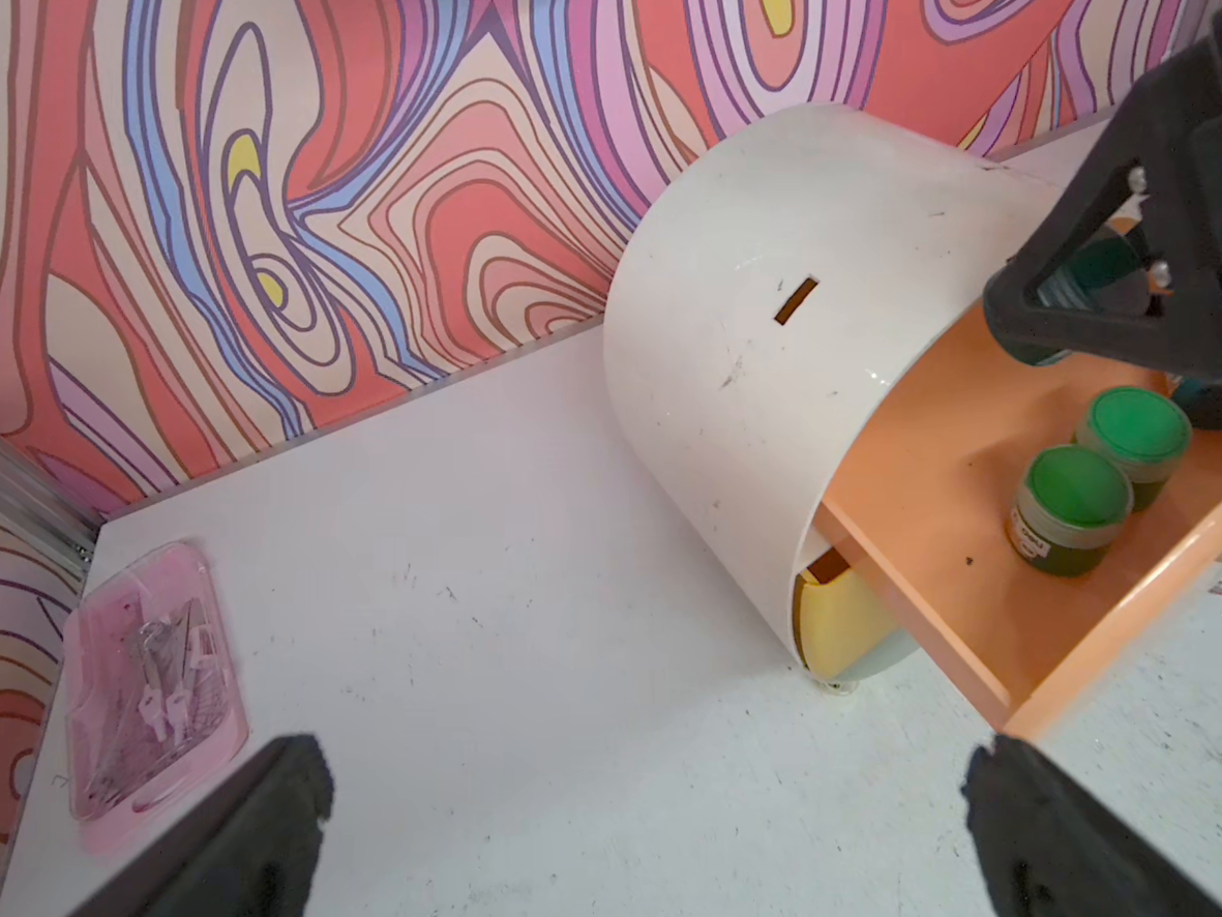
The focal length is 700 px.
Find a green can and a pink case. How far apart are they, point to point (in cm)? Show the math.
Green can: at (1075, 497), depth ≈ 24.0 cm
Pink case: at (130, 769), depth ≈ 45.3 cm
Difference in the image plane ≈ 52.4 cm
Depth difference = 45.3 - 24.0 = 21.3 cm
Distance = √(difference in the image plane² + depth difference²) = √(52.4² + 21.3²) = 56.6 cm
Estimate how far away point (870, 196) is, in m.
0.296
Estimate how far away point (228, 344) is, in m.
0.603
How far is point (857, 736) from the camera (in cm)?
39.5
